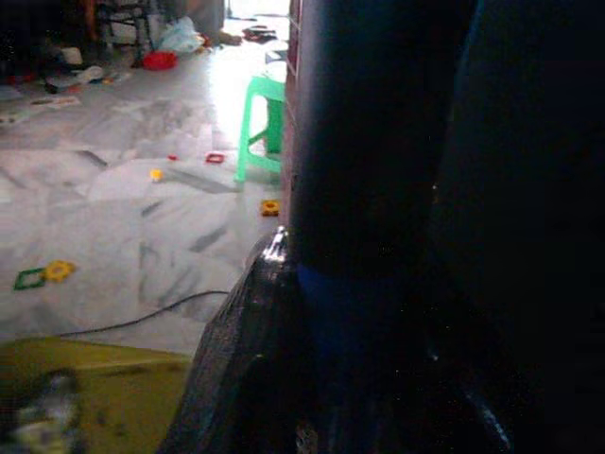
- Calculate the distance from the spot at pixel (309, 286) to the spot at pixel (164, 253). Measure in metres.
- 1.146 metres
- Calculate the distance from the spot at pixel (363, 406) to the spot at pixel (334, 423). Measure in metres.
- 0.006 metres
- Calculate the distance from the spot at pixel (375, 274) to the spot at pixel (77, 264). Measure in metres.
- 1.209 metres
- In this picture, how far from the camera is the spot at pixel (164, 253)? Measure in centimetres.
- 113.2 centimetres
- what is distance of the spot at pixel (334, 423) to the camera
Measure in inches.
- 2.5 inches
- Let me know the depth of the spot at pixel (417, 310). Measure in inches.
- 2.6 inches
